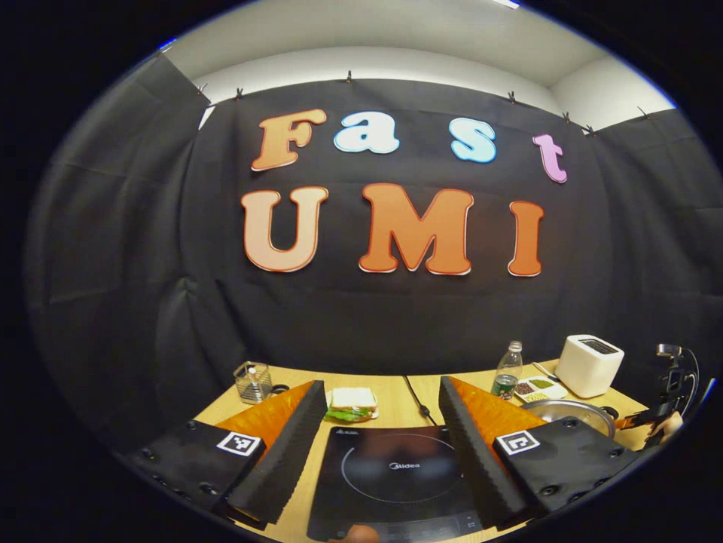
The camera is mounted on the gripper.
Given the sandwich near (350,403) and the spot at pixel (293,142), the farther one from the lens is the spot at pixel (293,142).
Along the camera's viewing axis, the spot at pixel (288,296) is 81.4 cm out.
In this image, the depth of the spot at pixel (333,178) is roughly 78.8 cm.
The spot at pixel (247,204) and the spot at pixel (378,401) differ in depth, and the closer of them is the spot at pixel (378,401).
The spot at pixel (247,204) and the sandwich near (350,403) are 83.0 cm apart.
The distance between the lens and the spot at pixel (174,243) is 71.3 cm.
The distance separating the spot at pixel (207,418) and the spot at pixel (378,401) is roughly 44.5 cm.
